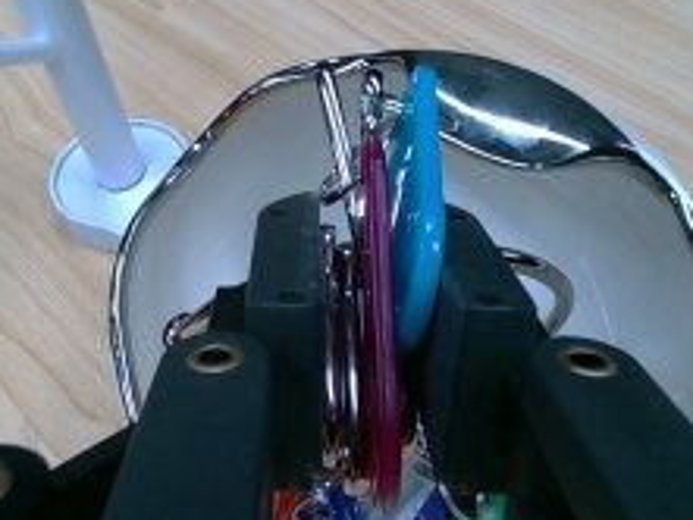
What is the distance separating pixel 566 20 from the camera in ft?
1.071

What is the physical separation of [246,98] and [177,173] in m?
0.026

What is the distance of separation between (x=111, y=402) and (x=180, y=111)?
14.0 cm

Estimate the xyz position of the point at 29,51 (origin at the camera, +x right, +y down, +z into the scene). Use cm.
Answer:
(-9.5, -6.3, 19.6)

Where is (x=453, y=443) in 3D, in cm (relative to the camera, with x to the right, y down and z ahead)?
(1.2, 2.1, 8.0)

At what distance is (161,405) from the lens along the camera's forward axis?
64mm

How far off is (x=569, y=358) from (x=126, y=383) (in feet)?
0.355

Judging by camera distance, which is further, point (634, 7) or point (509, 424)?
point (634, 7)

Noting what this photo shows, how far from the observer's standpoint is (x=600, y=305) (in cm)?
14.0

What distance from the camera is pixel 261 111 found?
16.6 centimetres

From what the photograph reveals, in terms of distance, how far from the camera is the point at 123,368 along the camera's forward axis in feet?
0.500

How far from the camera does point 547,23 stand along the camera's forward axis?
326 millimetres

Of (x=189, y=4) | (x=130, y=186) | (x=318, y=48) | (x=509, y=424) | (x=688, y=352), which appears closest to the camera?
(x=509, y=424)

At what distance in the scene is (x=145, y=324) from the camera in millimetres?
162

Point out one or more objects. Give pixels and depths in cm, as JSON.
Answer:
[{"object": "bowl", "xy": [647, 192], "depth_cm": 13.6}]

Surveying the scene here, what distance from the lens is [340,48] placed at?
1.060 ft

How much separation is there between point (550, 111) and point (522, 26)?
215mm

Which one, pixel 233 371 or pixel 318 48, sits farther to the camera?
pixel 318 48
